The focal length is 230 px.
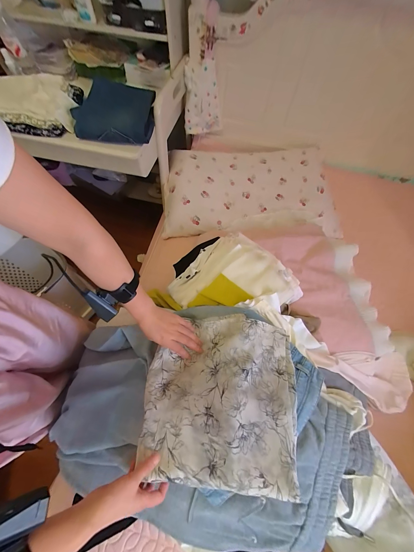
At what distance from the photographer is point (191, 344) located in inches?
19.29

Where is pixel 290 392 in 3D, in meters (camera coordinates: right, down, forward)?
(0.165, 0.230, 0.445)

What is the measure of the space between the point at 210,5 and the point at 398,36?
1.893 feet

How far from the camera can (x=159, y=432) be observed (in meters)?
0.405

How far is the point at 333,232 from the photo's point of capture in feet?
2.821

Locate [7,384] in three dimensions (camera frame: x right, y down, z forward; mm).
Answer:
(-374, 204, 422)

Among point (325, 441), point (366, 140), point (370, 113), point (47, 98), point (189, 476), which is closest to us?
point (189, 476)

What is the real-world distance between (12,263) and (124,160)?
692 mm

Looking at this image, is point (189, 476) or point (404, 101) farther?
point (404, 101)

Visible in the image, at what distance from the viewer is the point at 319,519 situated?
42.3 centimetres

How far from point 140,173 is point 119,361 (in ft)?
2.063

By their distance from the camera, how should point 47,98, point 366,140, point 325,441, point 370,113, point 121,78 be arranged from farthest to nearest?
point 366,140
point 370,113
point 121,78
point 47,98
point 325,441

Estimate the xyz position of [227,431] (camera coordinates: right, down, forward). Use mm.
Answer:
(34, 265, 384)

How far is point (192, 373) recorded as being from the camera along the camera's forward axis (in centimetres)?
46.2

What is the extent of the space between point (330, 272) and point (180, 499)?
2.144ft

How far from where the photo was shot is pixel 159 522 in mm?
472

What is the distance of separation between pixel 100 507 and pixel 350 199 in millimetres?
1092

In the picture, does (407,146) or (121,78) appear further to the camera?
(407,146)

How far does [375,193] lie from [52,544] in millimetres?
1272

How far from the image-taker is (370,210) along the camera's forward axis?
872mm

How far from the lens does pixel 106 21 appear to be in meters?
0.808

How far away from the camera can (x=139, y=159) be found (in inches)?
30.09

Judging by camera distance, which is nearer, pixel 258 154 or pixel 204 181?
pixel 204 181
